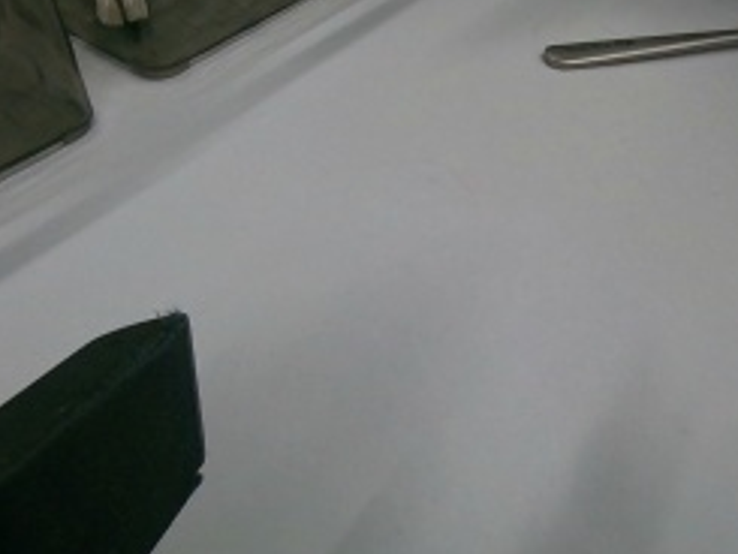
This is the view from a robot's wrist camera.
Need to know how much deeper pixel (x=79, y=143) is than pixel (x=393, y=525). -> I'd say 72 millimetres.
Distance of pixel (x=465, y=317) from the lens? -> Pixel (x=465, y=317) sits about 168 millimetres away.
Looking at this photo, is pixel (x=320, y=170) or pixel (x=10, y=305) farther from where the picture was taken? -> Pixel (x=320, y=170) is further away.
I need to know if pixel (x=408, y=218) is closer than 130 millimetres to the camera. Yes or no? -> no
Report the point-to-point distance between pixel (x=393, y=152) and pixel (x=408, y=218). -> Best guess: 30 millimetres.
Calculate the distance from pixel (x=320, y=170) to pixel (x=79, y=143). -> It comes to 71 millimetres.
